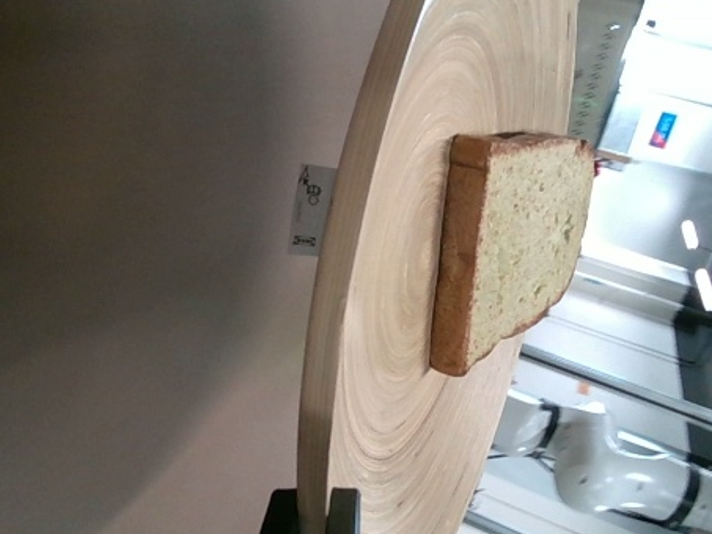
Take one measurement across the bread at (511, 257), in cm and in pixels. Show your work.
True span ≈ 9.1 cm
Opposite edges: (503, 339), (524, 134)
Span in the image = √((524 - 503)² + (339 - 134)²) = 206 px
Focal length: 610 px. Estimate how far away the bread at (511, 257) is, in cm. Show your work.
Depth = focal length × true span / span in the image = 610 × 9.1 / 206 = 26.9 cm
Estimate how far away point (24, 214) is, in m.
0.208
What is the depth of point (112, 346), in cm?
27.9
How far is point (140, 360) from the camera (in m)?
0.305
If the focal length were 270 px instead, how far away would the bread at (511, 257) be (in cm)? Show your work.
Depth = focal length × true span / span in the image = 270 × 9.1 / 206 = 11.9 cm
